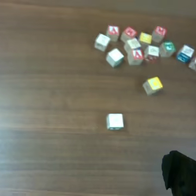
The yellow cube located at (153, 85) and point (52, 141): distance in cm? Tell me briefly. Close to 27.8 centimetres.
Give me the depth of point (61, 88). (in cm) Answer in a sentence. The camera is 44.0 centimetres from point (61, 88).
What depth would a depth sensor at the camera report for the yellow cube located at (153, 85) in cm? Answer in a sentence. It's roughly 45.3 centimetres from the lens.
